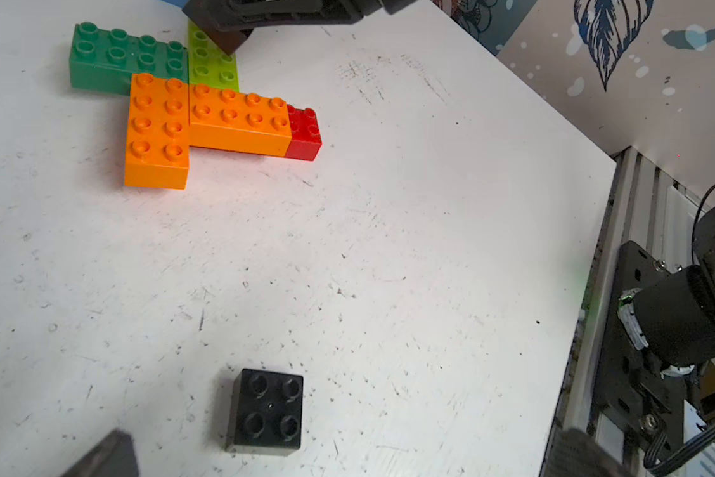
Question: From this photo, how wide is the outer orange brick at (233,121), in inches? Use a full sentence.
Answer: Side to side, the width of the outer orange brick at (233,121) is about 1.4 inches.

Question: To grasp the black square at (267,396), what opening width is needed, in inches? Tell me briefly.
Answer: The width of the black square at (267,396) is 1.3 inches.

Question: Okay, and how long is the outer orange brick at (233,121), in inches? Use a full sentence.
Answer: Along its longest axis, the outer orange brick at (233,121) measures 2.4 inches.

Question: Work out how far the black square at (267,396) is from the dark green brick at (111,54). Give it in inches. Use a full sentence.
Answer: The distance of the black square at (267,396) from the dark green brick at (111,54) is about 7.8 inches.

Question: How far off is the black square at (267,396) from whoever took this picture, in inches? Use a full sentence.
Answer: The black square at (267,396) appears at a camera distance of 8.0 inches.

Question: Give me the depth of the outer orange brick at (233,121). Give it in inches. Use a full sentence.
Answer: The depth of the outer orange brick at (233,121) is 10.3 inches.

